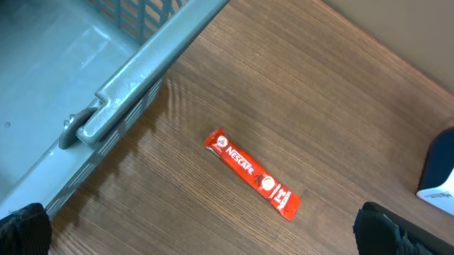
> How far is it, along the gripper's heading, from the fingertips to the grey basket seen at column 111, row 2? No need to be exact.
Close to 32 cm.
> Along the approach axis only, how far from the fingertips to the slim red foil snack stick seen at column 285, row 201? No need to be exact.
25 cm forward.
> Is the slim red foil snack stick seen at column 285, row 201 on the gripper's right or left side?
For the slim red foil snack stick seen at column 285, row 201, it's right.
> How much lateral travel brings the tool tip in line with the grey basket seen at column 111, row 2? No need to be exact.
My estimate is 11 cm to the left.
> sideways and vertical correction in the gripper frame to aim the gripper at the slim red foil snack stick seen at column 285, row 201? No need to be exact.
In the gripper frame, pointing the fingers straight at the slim red foil snack stick seen at column 285, row 201 calls for a shift of 11 cm to the right and 22 cm down.
